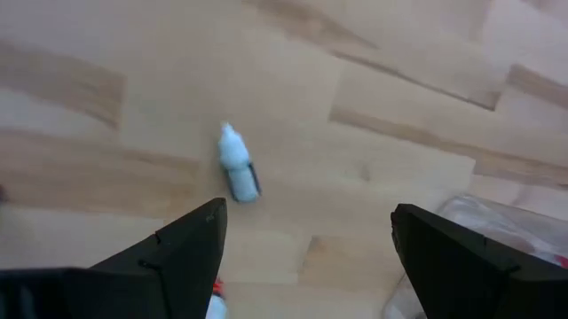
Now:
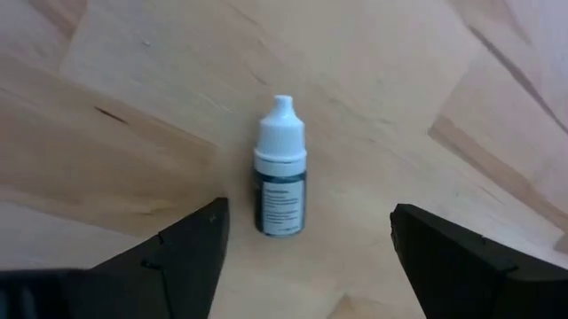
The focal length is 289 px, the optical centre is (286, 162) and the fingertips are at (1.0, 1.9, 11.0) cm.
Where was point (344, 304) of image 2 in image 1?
[315, 244]
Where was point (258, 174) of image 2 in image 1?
[222, 168]
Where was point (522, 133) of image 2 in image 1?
[401, 100]
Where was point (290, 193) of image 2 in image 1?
[245, 176]
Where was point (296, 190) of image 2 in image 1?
[248, 173]
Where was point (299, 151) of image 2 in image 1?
[242, 152]
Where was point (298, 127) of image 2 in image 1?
[238, 139]
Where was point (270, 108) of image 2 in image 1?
[221, 134]
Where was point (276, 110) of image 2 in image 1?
[224, 135]
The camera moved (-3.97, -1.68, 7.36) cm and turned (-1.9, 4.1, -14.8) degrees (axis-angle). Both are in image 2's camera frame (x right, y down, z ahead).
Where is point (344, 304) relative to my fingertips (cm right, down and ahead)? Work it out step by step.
Match in image 1: (315, 244)
Lens distortion: small
Corrected for the turn = (315, 244) rotated by (1.9, -4.1, 14.8) degrees = (274, 236)
Parallax in x = 274 - 344 = -70 px
Pixels from centre = 274 - 286 = -12 px
Depth = (focal length · move right - pixels from centre · move ahead) / parallax = (289 · (-3.97) - (-12) · 7.36) / (-70) = (-1147.33 - (-88.32)) / (-70) = -1059.01 / (-70) = 15.1 cm
Right of the camera = (x - centre x) · depth / focal length = (344 - 286) · 15.1 / 289 = 3.0 cm
Down from the camera = (y - centre y) · depth / focal length = (304 - 162) · 15.1 / 289 = 7.4 cm
From the fingertips = (right, down, depth) - fingertips = (3.0, 7.4, 15.1) - (1.0, 1.9, 11.0) = (2.0, 5.5, 4.1) cm
Is that point where the fingertips would close? no
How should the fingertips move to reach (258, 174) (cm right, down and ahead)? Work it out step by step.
Match in image 1: (222, 168)
Lens distortion: small
Corrected for the turn = (222, 168) rotated by (1.9, -4.1, 14.8) degrees = (202, 139)
Parallax in x = 202 - 258 = -56 px
Pixels from centre = 202 - 286 = -84 px
Depth = (focal length · move right - pixels from centre · move ahead) / parallax = (289 · (-3.97) - (-84) · 7.36) / (-56) = (-1147.33 - (-618.24)) / (-56) = -529.09 / (-56) = 9.4 cm
Right of the camera = (x - centre x) · depth / focal length = (258 - 286) · 9.4 / 289 = -0.9 cm
Down from the camera = (y - centre y) · depth / focal length = (174 - 162) · 9.4 / 289 = 0.4 cm
From the fingertips = (right, down, depth) - fingertips = (-0.9, 0.4, 9.4) - (1.0, 1.9, 11.0) = (-1.9, -1.5, -1.6) cm
Is that point where the fingertips would close? no
